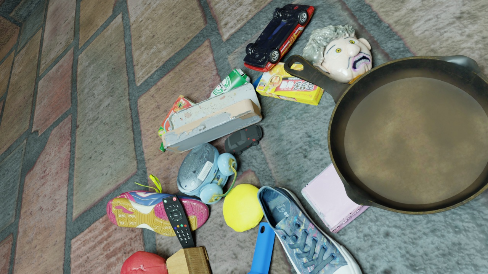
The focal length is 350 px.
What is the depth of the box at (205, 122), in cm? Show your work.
Edge pixels: (162, 139), (258, 100)
Physical size: about 22.4 cm
Apparent size = sqrt((258 - 162)^2 + (139 - 100)^2) = 104 px
Depth = focal length * physical size / apparent size = 350 * 22.4 / 104 = 75.4 cm
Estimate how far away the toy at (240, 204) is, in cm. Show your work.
Edge pixels: (243, 183), (243, 231)
Physical size: about 9.3 cm
Apparent size = 231 - 183 = 48 px
Depth = focal length * physical size / apparent size = 350 * 9.3 / 48 = 67.8 cm
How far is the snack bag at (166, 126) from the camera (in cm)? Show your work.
Edge pixels: (190, 100), (159, 149)
Physical size: about 15.1 cm
Apparent size = sqrt((190 - 159)^2 + (149 - 100)^2) = 58 px
Depth = focal length * physical size / apparent size = 350 * 15.1 / 58 = 91.1 cm
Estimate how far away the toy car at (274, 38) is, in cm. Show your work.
Edge pixels: (301, 4), (251, 69)
Physical size: about 18.1 cm
Apparent size = sqrt((301 - 251)^2 + (69 - 4)^2) = 82 px
Depth = focal length * physical size / apparent size = 350 * 18.1 / 82 = 77.3 cm
